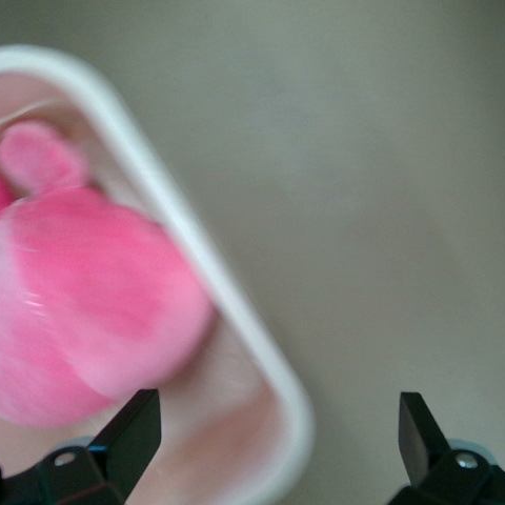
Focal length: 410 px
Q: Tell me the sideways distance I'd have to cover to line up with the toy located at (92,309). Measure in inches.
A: 5.2 inches to the left
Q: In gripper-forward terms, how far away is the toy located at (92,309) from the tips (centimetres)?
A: About 10.4 centimetres
